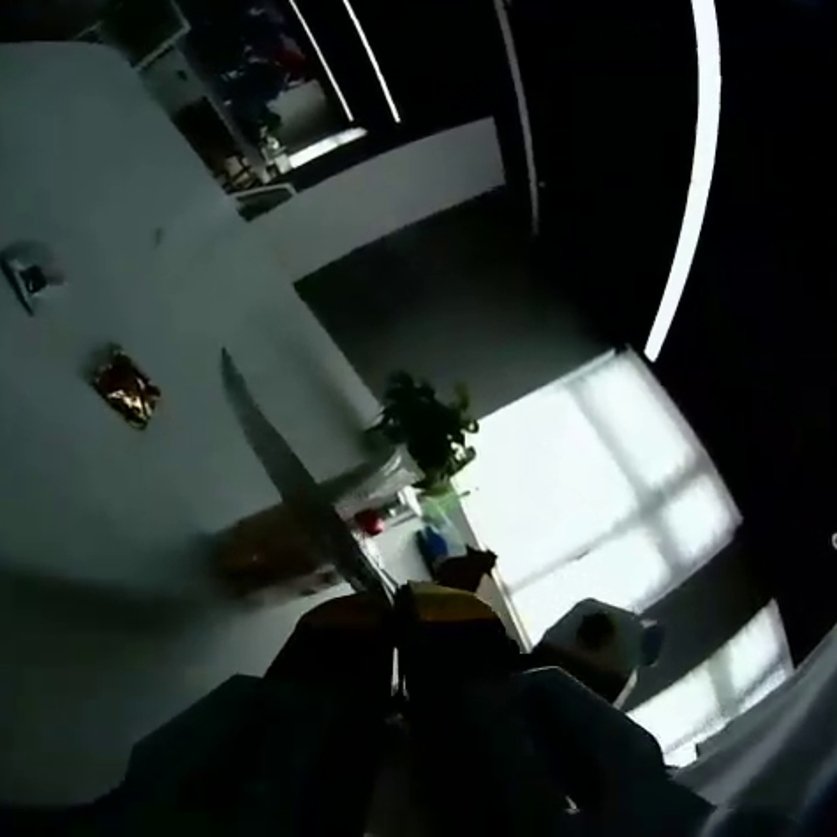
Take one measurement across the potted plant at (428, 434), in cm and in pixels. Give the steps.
Real size ≈ 27.5 cm
Endpoints: (378, 424), (466, 443)
Size in the image = √((466 − 378)² + (443 − 424)²) = 90 px
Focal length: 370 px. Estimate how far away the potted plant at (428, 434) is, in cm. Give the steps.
Depth = focal length × real size / size in the image = 370 × 27.5 / 90 = 113.1 cm
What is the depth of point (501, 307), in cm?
305.6
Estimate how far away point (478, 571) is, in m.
1.19
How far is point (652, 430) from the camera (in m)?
2.27
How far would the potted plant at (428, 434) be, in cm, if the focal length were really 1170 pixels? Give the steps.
Depth = focal length × real size / size in the image = 1170 × 27.5 / 90 = 357.5 cm
